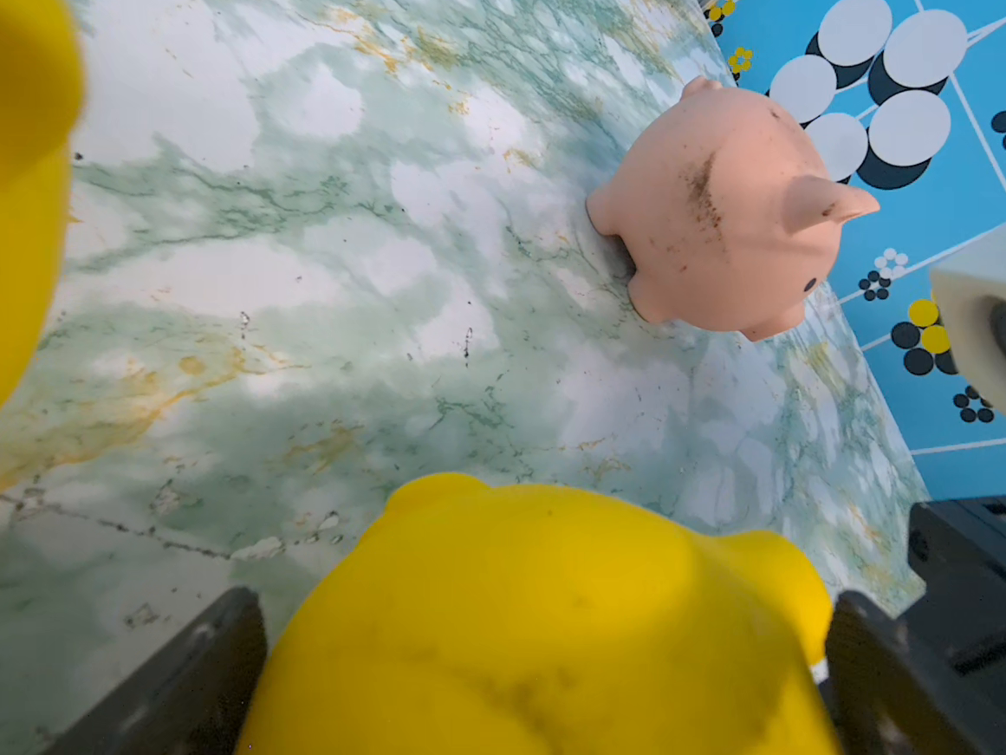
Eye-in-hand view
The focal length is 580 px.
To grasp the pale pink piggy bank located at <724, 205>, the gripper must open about 107 mm.
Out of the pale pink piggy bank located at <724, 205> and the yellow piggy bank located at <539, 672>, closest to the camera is the yellow piggy bank.
